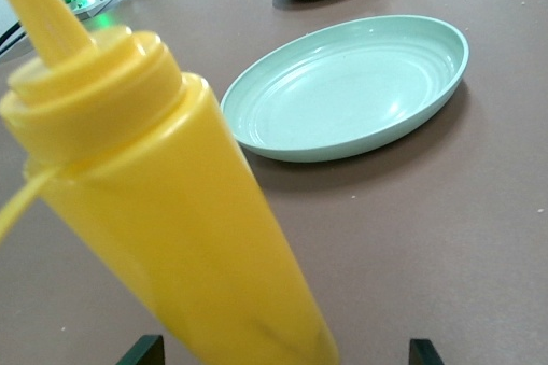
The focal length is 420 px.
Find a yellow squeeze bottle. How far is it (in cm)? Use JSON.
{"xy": [151, 182], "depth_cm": 8.4}
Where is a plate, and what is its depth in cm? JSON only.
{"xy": [340, 92], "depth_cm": 34.2}
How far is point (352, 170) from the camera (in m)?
0.273
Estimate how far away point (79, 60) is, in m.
0.077
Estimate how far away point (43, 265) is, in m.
0.296
